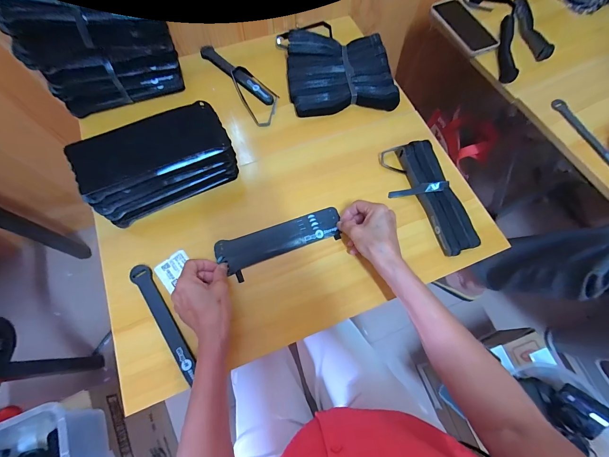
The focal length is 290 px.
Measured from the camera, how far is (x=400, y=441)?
12.25 inches

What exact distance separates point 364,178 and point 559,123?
0.399 metres

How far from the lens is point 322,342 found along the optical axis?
45.9 cm

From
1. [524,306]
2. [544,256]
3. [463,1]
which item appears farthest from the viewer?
[524,306]

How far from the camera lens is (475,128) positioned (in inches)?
32.20

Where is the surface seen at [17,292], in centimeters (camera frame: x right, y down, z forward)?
(-91.2, 20.4, 90.7)

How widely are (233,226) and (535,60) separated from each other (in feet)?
2.351

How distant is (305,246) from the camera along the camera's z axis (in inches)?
17.70

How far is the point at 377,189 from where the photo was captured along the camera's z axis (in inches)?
19.30

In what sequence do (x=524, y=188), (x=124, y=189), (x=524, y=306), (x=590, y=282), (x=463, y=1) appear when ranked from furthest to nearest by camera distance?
1. (x=524, y=188)
2. (x=524, y=306)
3. (x=463, y=1)
4. (x=590, y=282)
5. (x=124, y=189)

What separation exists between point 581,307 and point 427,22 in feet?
2.734

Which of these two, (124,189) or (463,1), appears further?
(463,1)

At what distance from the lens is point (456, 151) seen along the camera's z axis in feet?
2.619

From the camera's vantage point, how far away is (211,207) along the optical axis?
46.4 centimetres

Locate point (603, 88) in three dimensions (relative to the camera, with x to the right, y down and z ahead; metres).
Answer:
(0.579, -0.272, 0.557)

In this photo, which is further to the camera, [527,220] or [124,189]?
[527,220]

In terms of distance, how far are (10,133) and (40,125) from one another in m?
0.062

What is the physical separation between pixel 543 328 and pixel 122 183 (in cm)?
113.7

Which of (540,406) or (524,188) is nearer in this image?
(540,406)

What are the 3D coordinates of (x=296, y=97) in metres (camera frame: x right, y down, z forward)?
(-0.016, -0.248, 0.541)

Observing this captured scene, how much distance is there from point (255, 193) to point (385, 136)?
10.04 inches

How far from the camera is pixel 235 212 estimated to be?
468mm

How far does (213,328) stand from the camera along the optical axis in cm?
33.7
